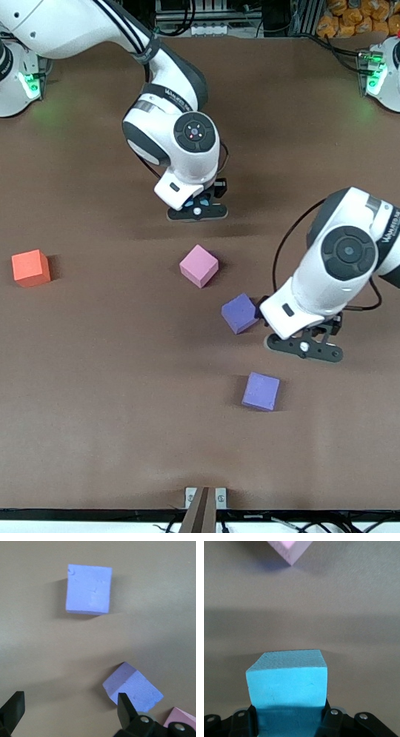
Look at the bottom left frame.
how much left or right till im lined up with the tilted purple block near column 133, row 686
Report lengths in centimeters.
8.6 cm right
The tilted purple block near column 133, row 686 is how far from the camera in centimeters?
22.9 cm
